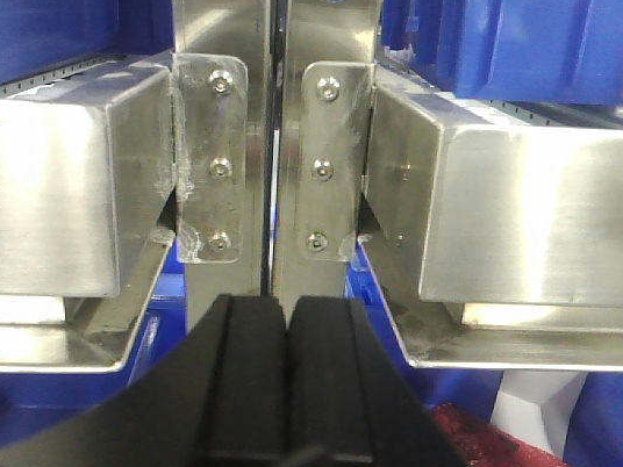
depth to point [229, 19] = 11.4 in.
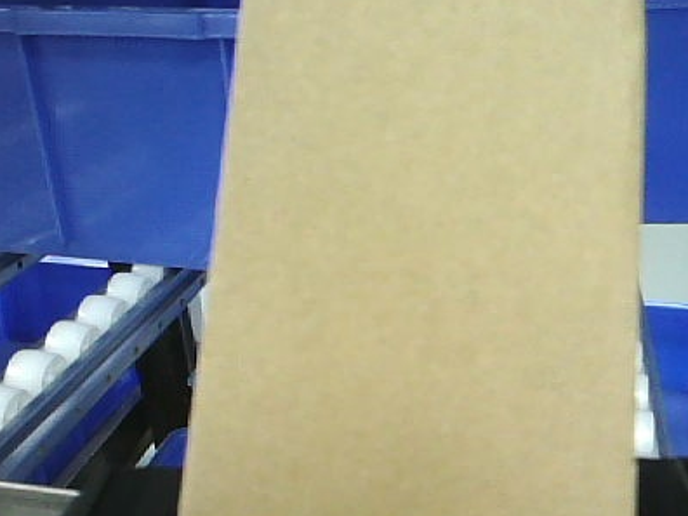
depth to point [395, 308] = 3.5 in.
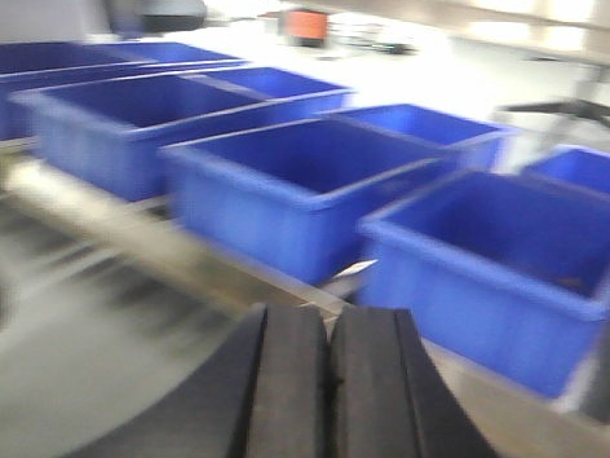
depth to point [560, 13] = 25.5 in.
